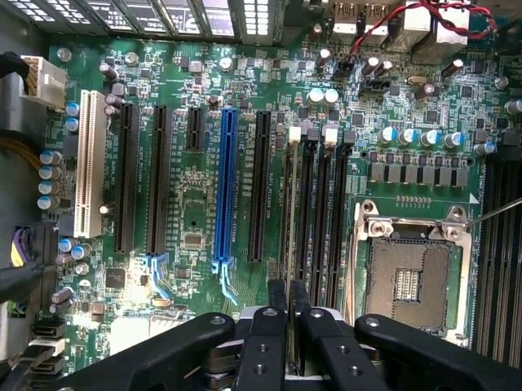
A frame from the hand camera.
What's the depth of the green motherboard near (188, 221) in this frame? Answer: ~7.8 inches
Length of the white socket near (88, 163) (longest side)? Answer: ~3.3 inches
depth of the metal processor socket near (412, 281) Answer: ~7.8 inches
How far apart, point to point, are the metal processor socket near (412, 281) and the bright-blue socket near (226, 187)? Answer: ~5.0 inches
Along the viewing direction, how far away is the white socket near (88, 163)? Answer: ~7.1 inches
